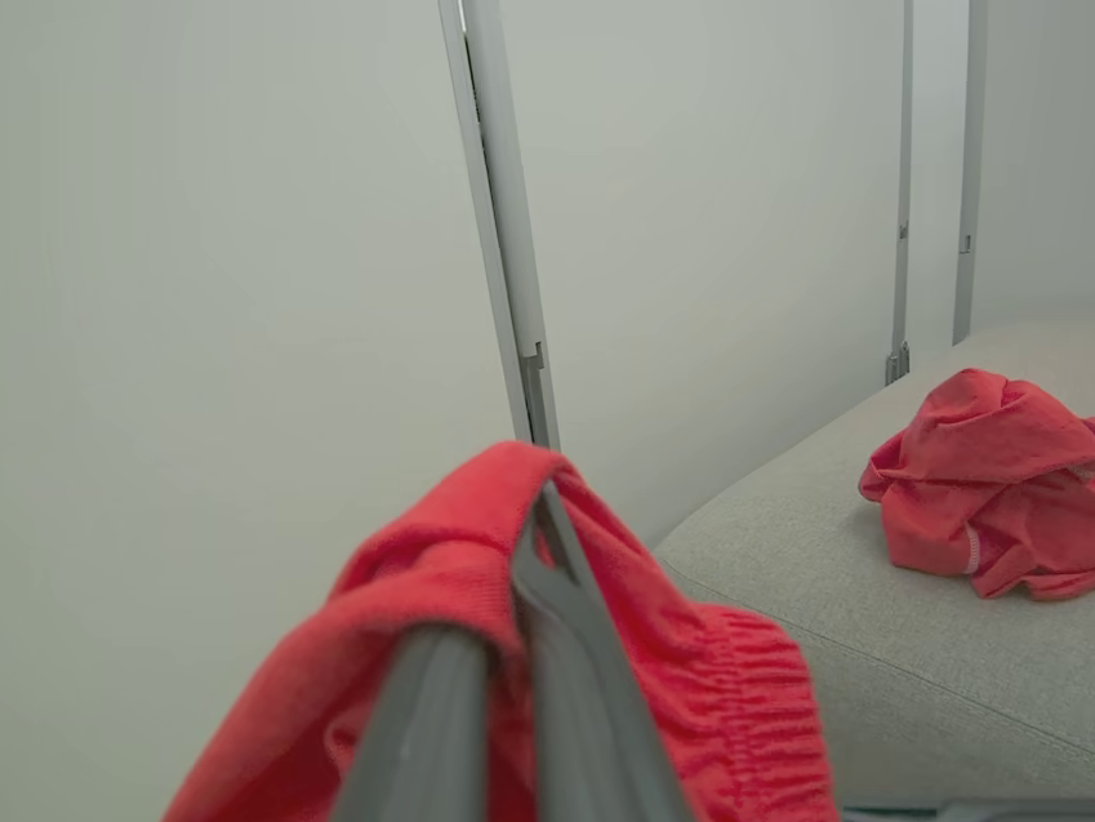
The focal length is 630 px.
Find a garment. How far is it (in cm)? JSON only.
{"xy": [721, 672], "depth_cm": 10.2}
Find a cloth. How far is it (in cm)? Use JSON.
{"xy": [1007, 485], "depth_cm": 43.1}
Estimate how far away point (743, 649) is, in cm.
10.7
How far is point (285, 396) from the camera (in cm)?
59.1
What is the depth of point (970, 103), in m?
1.303
